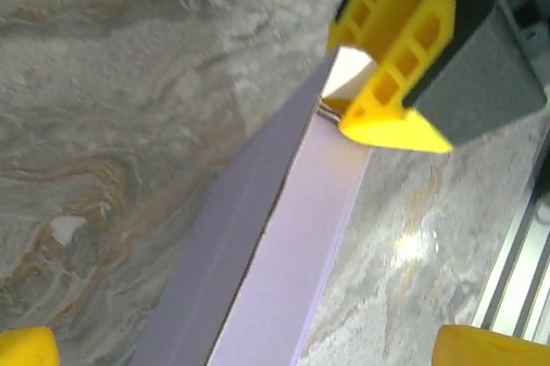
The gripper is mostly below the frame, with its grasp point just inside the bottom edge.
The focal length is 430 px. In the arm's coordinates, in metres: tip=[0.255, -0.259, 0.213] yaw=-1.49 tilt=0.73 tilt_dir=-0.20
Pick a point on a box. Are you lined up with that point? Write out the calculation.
Box: pixel (260, 290)
Spot straight below the gripper: (211, 336)
Gap right in the picture ≈ 0.017 m
Gap up in the picture ≈ 0.014 m
Picture right, in the arm's axes = (cos(yaw), sin(yaw)) = (cos(-1.49), sin(-1.49)) = (0.081, -0.997)
Picture up, in the arm's axes = (-sin(yaw), cos(yaw)) = (0.997, 0.081)
Move = gap right × picture right + gap up × picture up = 0.017 × (0.081, -0.997) + 0.014 × (0.997, 0.081) = (0.015, -0.016) m
New position = tip + move = (0.255, -0.259) + (0.015, -0.016) = (0.270, -0.275) m
Distance to move = √(0.015² + (-0.016)²) = 0.022 m
Lined up (within 0.02 m)? 0.022 ≥ 0.02, so no
